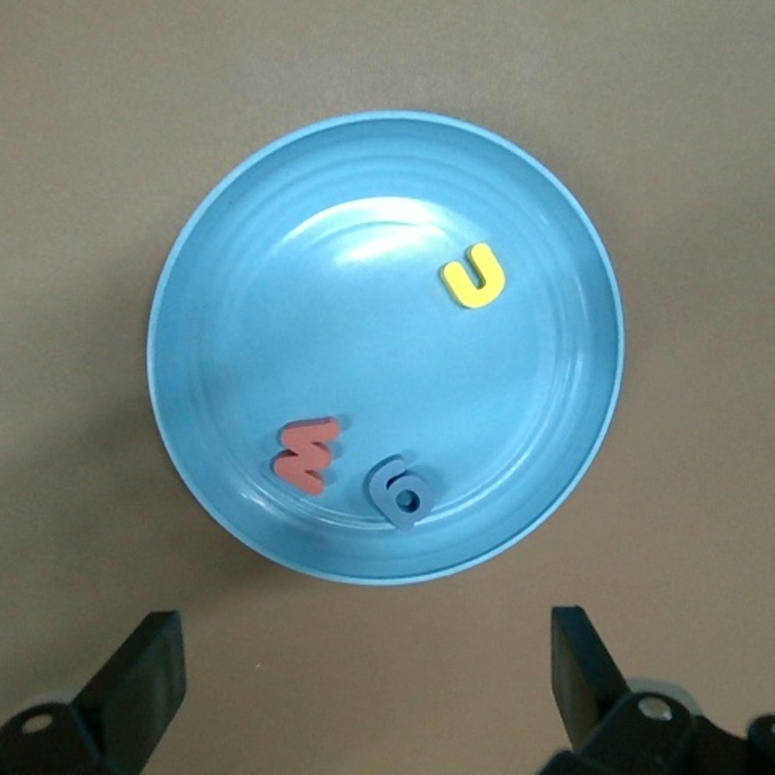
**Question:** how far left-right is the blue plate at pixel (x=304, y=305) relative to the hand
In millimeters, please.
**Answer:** 33 mm to the left.

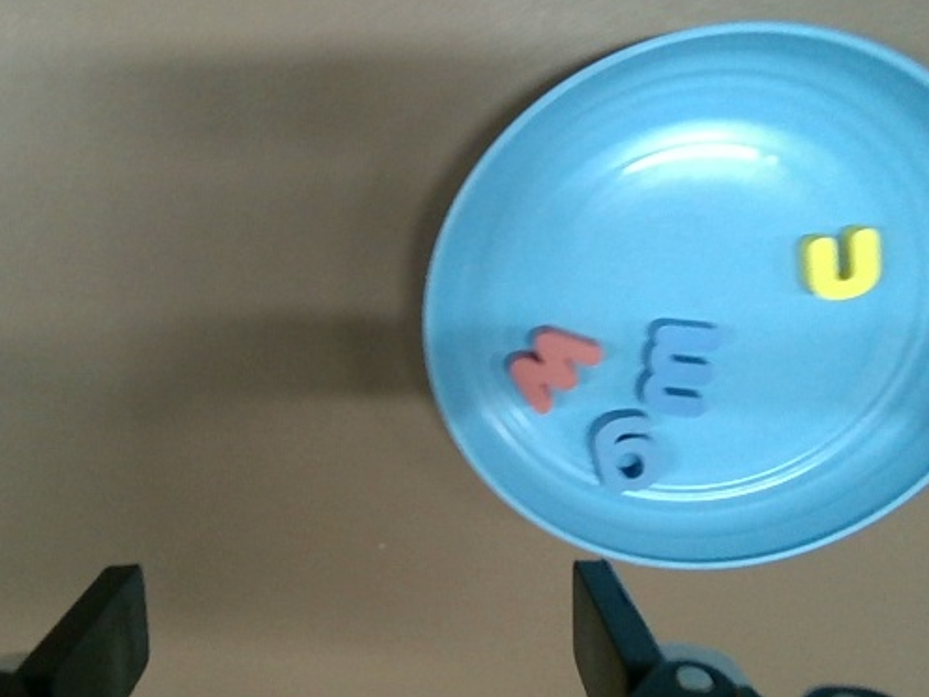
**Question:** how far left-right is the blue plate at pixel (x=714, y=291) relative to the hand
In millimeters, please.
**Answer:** 124 mm to the right.

